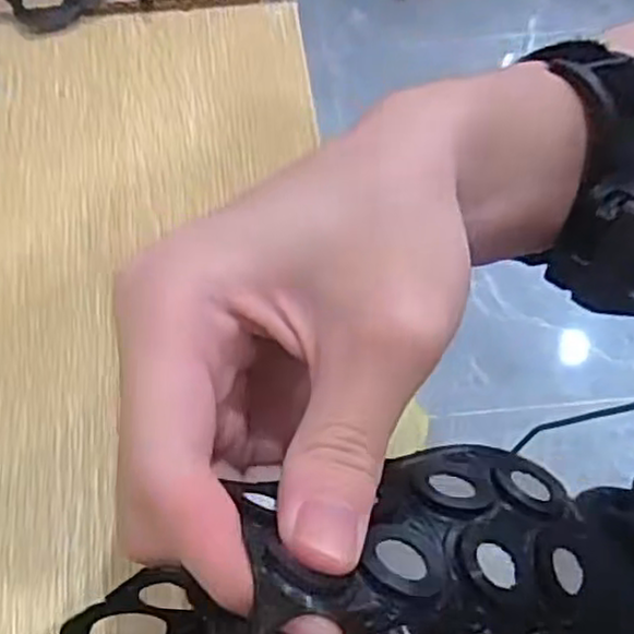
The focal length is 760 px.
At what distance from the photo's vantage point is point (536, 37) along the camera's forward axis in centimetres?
175.7

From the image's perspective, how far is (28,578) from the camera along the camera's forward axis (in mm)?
214

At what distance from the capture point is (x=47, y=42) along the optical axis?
14.38 inches

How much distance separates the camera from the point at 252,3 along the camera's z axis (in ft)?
1.271

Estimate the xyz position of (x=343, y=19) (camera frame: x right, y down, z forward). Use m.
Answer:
(0.042, -0.570, 1.674)

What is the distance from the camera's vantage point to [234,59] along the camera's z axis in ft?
1.214

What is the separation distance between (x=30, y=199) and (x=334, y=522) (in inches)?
8.88

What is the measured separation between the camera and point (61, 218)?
12.04 inches

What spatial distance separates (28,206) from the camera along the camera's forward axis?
1.014ft

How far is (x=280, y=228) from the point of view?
168 mm

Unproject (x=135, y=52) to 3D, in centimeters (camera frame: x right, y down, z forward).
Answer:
(-8.3, -11.4, 36.6)

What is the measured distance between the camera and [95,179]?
1.041 ft

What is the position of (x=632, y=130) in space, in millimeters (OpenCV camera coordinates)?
(99, -56, 267)
